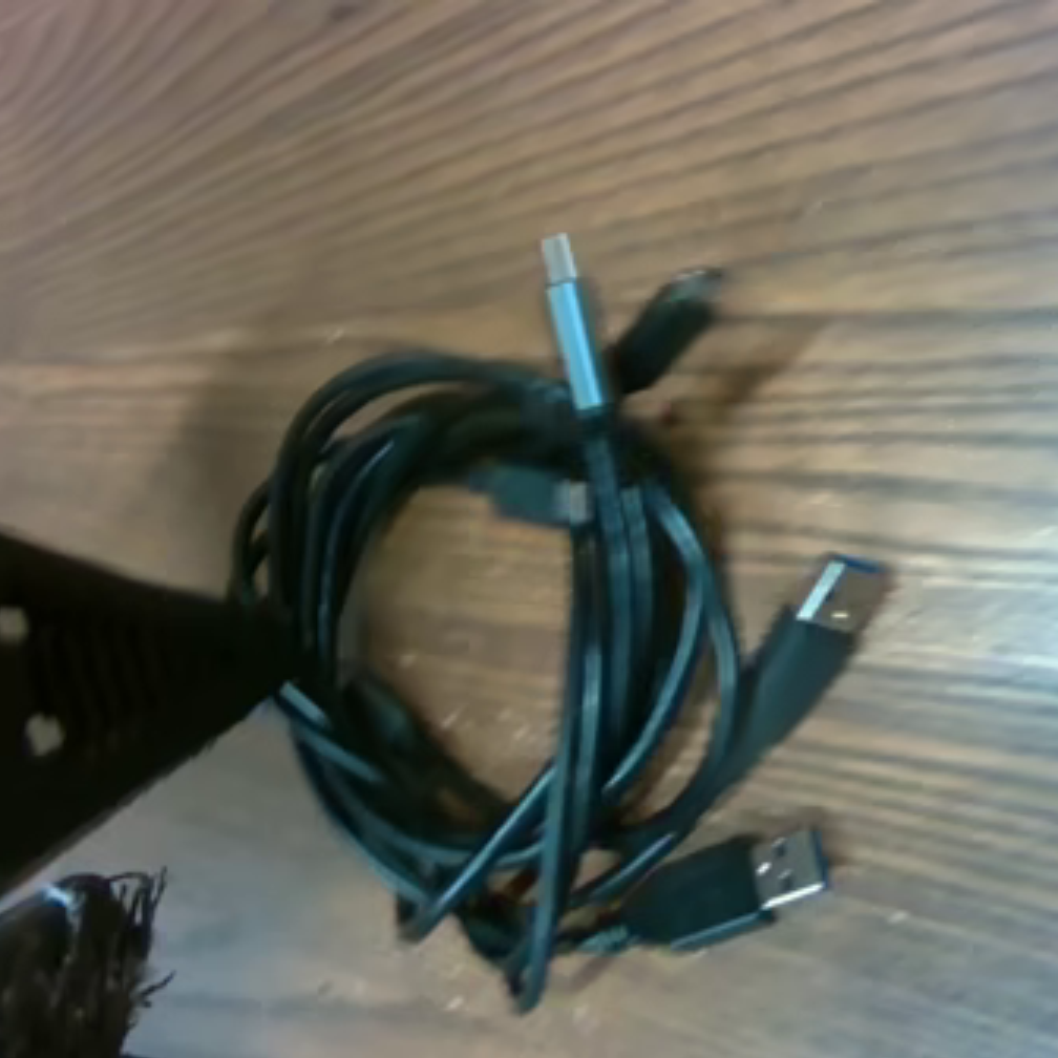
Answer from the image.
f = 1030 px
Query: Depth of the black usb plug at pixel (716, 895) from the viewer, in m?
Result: 0.195 metres.
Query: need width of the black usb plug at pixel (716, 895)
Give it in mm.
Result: 17 millimetres.
